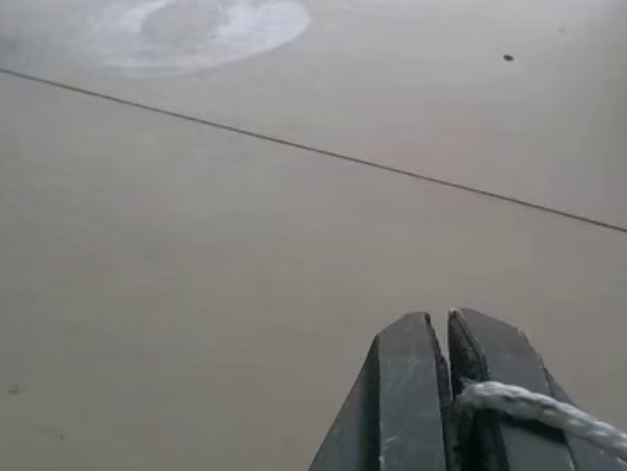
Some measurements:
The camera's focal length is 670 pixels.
- point <329, 178> distance from lens: 254 millimetres
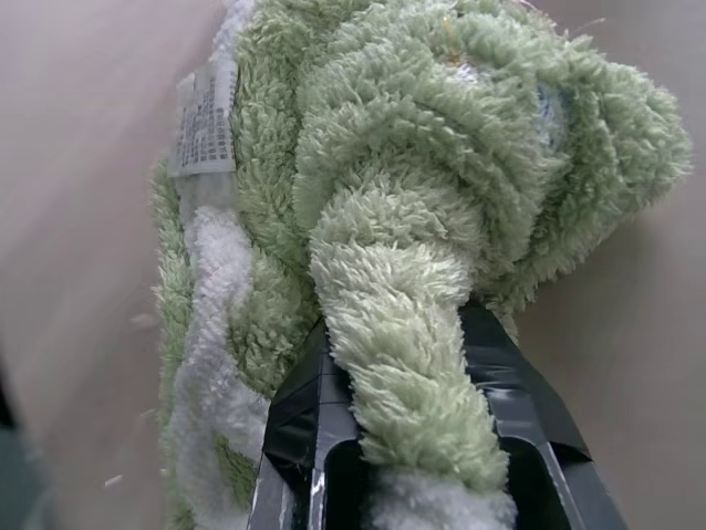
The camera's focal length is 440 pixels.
- point <537, 42> distance from lens: 73 millimetres
